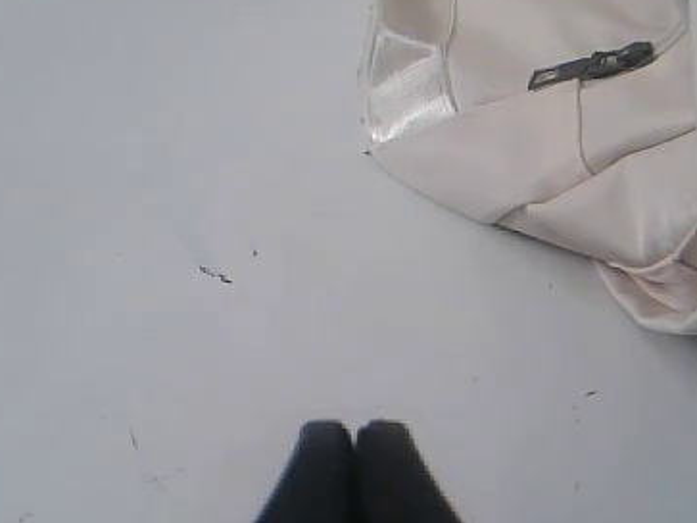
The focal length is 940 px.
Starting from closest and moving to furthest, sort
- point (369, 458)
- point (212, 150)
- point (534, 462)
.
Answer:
1. point (369, 458)
2. point (534, 462)
3. point (212, 150)

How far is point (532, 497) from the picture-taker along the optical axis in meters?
0.266

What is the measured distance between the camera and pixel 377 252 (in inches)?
13.27

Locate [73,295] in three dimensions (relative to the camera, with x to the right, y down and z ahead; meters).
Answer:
(-0.094, 0.011, 0.323)

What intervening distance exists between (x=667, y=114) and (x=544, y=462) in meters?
0.106

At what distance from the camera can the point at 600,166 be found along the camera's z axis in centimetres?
29.0

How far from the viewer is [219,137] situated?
386 mm

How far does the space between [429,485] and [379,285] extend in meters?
0.228

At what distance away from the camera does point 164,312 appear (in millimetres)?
317

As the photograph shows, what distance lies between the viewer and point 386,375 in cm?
29.7

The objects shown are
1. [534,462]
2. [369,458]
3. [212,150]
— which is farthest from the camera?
[212,150]

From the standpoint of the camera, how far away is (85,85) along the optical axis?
413 millimetres

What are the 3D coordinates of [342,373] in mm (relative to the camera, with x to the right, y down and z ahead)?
(-2, 35, 297)

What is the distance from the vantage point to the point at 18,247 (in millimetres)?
341

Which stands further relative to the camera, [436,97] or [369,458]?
[436,97]

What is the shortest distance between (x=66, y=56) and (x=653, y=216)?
28.0cm

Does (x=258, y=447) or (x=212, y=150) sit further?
(x=212, y=150)

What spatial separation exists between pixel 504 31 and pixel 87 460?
0.214m

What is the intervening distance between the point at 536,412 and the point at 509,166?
3.26 inches

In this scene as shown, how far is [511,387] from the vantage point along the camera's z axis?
294 millimetres

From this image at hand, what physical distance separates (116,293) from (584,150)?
16.2cm

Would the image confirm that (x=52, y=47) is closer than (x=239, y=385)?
No

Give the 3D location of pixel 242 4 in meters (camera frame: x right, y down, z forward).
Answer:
(-0.052, -0.126, 0.460)
